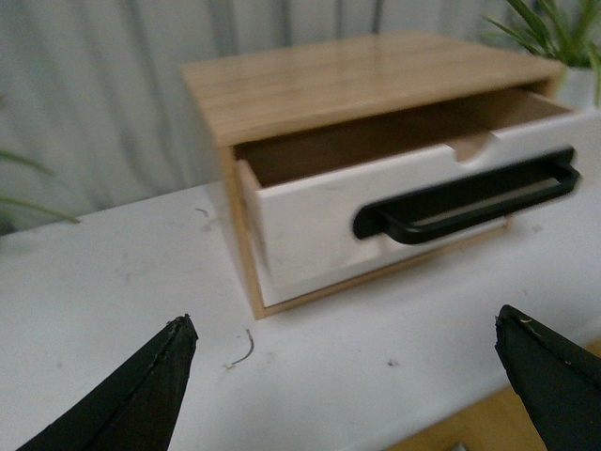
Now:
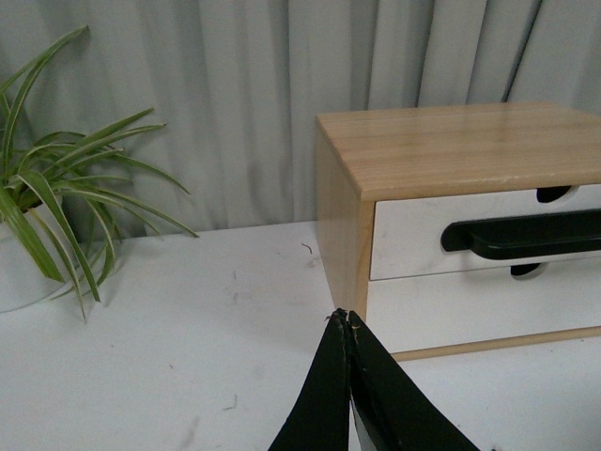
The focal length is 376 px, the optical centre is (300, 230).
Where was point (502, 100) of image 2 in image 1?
[372, 31]
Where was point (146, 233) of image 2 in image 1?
[15, 228]
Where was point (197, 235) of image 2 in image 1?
[78, 220]
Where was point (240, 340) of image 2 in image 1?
[137, 320]
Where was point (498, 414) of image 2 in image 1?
[395, 333]
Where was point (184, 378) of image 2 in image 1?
[76, 374]
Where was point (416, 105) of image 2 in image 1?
[288, 45]
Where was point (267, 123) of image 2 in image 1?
[129, 83]
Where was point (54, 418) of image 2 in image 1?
out of view
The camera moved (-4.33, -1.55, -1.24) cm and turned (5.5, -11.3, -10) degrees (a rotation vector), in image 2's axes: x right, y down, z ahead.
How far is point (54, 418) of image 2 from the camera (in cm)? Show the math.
In image 1: out of view, so can't triangulate
Depth by eye ≈ 35.0 cm
